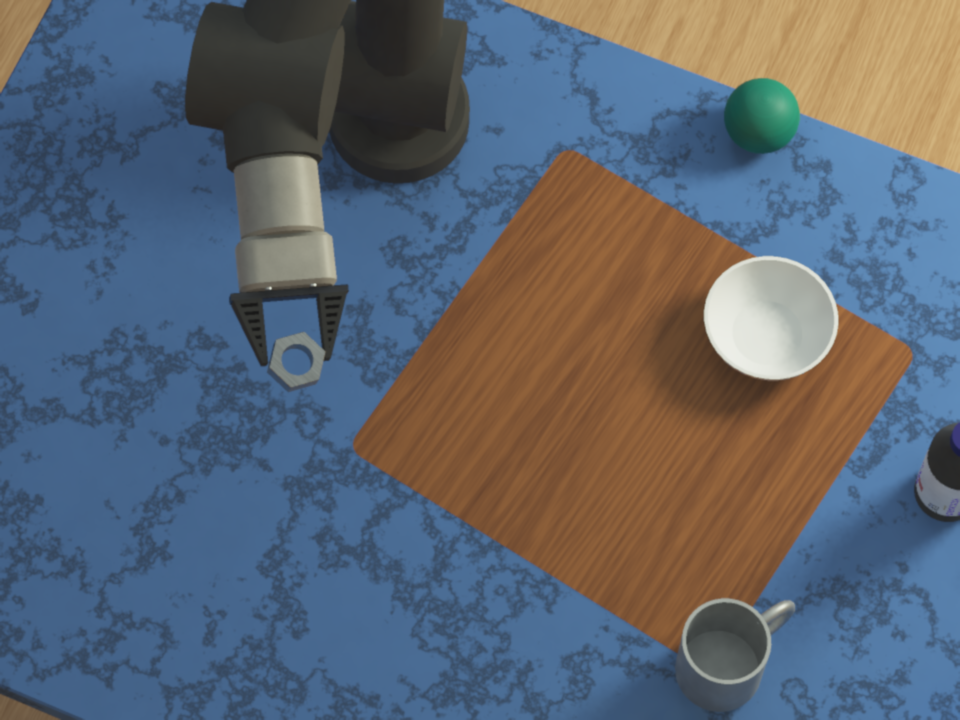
Query: Quick one: depth of the bowl @ <771, 318>? No need to be exact.
Result: around 2.6 m
Query: Where along the depth axis is the ball @ <761, 115>, counting from the camera? No need to be exact.
Result: around 2.6 m
Query: What's the depth of the mug @ <726, 652> in this frame? No need to be exact.
Result: around 2.5 m
Query: What's the depth to the spot at <331, 56>? No need to be exact.
Result: around 2.3 m
